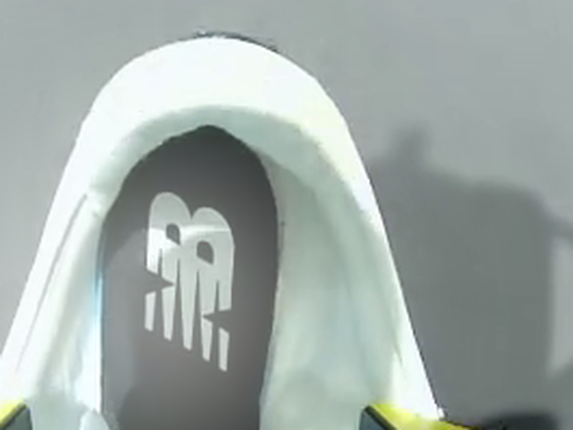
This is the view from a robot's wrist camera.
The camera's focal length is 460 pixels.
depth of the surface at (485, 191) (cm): 20.6
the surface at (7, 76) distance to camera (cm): 17.7
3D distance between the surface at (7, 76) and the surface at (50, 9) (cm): 3.9
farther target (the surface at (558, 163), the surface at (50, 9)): surface at (558, 163)
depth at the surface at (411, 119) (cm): 20.3
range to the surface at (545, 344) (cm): 20.8
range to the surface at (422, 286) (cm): 19.9
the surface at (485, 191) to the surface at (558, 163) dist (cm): 5.5
